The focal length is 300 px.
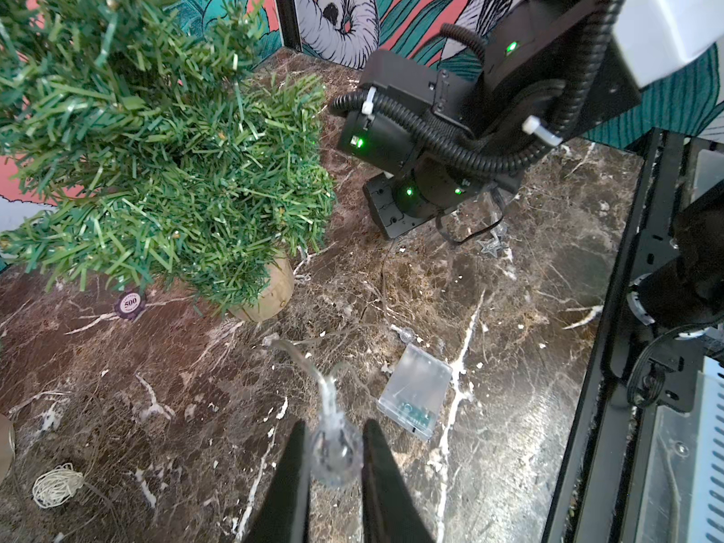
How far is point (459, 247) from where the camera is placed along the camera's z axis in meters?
0.414

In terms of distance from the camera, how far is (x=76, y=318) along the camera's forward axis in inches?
14.53

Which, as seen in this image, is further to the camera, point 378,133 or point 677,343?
point 677,343

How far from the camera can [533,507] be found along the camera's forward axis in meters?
0.287

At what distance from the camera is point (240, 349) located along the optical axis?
35.1 centimetres

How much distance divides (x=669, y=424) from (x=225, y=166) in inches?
17.46

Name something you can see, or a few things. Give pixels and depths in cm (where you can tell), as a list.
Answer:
- poker chip (130,304): 37.5 cm
- small star (490,244): 41.6 cm
- frame rail (606,330): 36.0 cm
- clear battery box (416,392)
- clear bulb (332,458)
- twine ball (56,483): 26.4 cm

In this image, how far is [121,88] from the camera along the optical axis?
12.9cm

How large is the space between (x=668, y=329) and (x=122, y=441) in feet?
1.888

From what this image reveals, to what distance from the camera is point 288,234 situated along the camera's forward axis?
198 millimetres

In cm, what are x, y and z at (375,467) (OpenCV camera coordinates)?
(0.3, 4.2, 7.1)

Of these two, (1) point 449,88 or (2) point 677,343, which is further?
(2) point 677,343

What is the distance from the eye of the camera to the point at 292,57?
2.152 feet

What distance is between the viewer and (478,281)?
39.1 cm

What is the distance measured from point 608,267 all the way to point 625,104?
0.292m

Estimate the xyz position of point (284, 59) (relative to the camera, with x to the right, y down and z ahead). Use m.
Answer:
(-0.175, -0.442, 0.652)

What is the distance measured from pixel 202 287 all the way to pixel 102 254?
67mm

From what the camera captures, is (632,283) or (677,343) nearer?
(677,343)
